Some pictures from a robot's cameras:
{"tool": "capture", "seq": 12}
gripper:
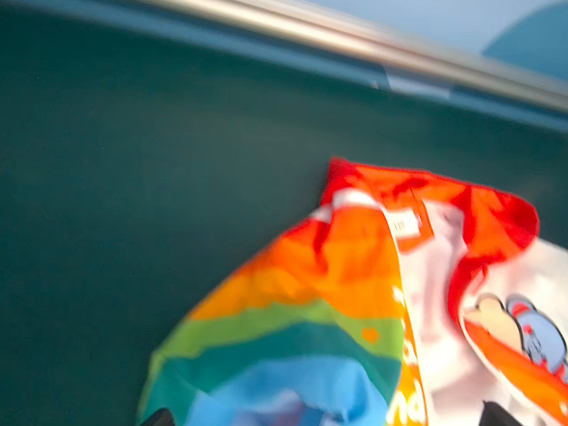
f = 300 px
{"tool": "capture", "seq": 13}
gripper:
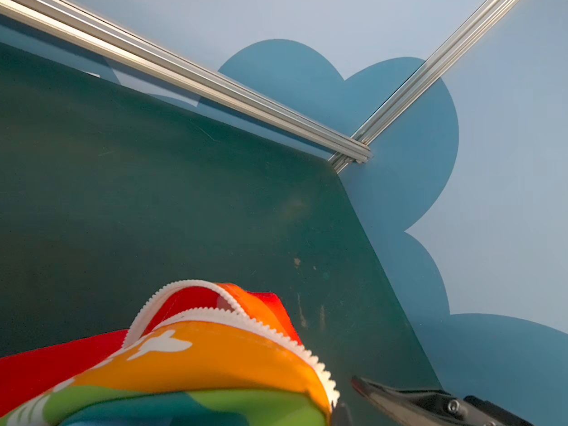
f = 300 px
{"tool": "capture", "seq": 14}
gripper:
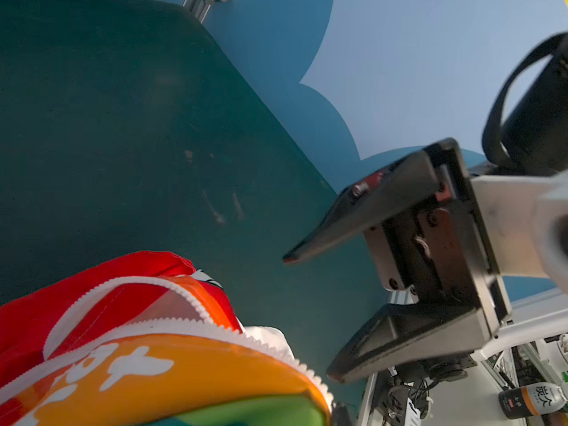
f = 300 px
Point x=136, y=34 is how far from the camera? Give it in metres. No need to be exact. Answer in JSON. {"answer_m": 0.55}
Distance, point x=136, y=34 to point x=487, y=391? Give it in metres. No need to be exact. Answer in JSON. {"answer_m": 1.05}
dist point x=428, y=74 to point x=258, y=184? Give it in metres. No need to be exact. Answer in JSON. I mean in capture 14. {"answer_m": 0.39}
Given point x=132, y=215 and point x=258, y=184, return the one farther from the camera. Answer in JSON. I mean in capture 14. {"answer": "point x=258, y=184"}
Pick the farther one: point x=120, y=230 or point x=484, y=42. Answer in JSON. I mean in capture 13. {"answer": "point x=484, y=42"}
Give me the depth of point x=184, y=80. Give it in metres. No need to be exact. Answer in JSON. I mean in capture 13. {"answer_m": 0.46}
